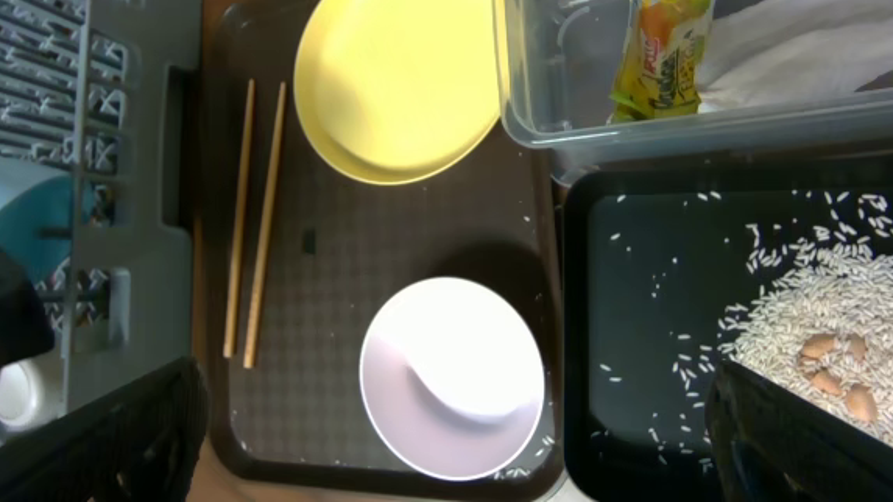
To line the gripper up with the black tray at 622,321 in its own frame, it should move 107 mm right and 119 mm down.
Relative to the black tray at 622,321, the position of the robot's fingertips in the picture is lower.
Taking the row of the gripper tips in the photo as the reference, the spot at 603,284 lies above it.
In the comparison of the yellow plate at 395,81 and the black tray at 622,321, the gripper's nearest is the black tray.
